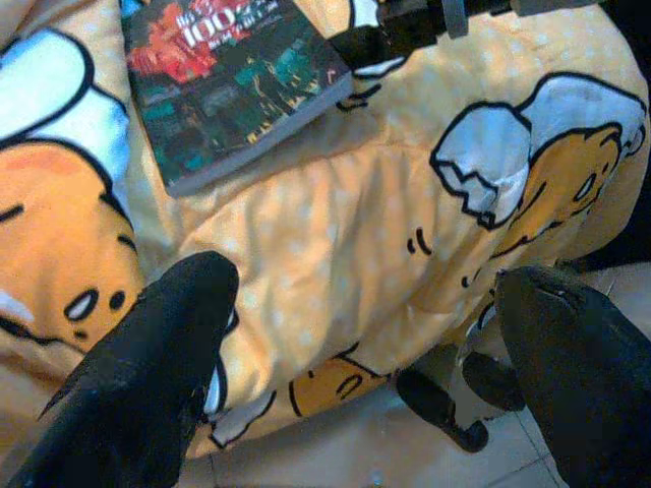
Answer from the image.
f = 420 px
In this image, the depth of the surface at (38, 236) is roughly 240 mm.
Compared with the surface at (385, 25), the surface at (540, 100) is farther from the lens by 113 mm.
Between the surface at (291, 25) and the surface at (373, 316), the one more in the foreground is the surface at (291, 25).
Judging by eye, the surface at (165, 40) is 332 mm from the camera.
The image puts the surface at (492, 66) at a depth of 348 mm.
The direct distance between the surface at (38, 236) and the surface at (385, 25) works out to 238 mm.
